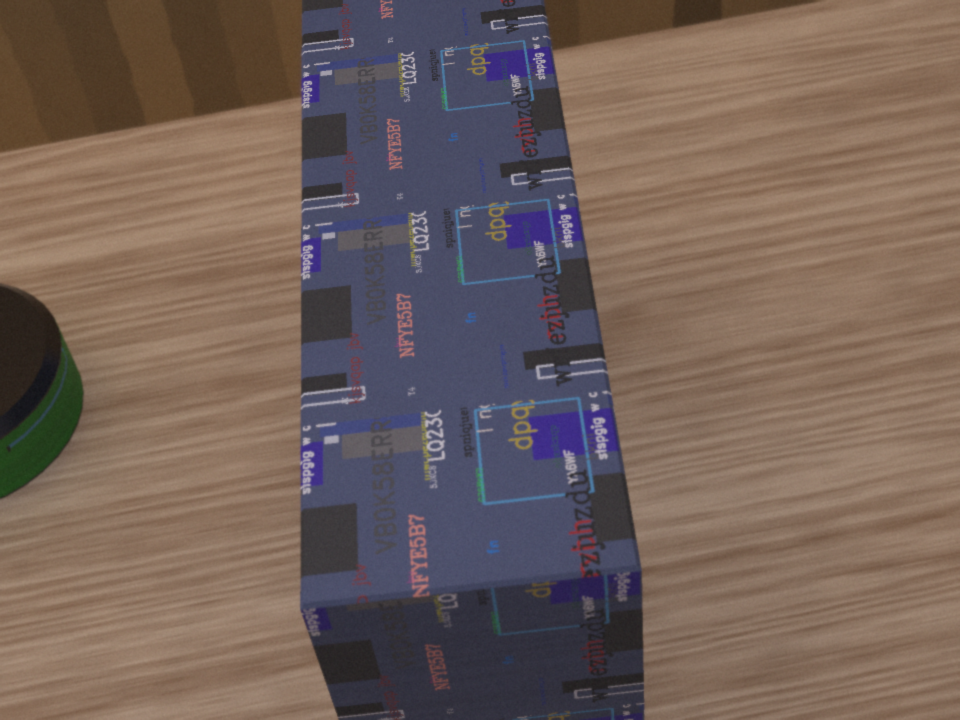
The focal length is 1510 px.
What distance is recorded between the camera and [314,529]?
25.8cm

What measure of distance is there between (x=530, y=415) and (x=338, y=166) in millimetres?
80

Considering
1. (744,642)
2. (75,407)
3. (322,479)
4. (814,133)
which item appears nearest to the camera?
(322,479)

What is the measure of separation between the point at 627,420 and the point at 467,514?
0.883 ft

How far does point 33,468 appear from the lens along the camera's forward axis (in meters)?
0.520

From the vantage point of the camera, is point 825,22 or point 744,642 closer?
point 744,642

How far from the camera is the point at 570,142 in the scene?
2.023ft

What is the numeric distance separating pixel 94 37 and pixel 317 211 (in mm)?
529

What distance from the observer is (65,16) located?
0.778m

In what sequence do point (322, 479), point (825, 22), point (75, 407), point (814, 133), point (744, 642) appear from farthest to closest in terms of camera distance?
point (825, 22) > point (814, 133) > point (75, 407) > point (744, 642) > point (322, 479)

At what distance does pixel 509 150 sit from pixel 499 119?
1.0cm

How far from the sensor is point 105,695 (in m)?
0.470

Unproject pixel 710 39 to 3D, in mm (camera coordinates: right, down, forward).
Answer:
(100, -139, 651)

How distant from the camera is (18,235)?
611mm

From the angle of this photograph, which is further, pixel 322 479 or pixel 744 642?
pixel 744 642

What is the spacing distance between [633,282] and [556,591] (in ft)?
1.058

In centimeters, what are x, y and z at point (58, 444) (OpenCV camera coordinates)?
(-14.7, 3.0, 52.7)

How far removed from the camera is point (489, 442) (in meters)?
0.267

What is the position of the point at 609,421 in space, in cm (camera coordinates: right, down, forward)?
(2.3, 1.1, 26.7)

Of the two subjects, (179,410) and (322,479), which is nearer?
(322,479)

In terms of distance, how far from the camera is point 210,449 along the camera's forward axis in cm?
53.0

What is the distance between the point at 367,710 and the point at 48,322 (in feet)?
0.971

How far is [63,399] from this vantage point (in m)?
0.524
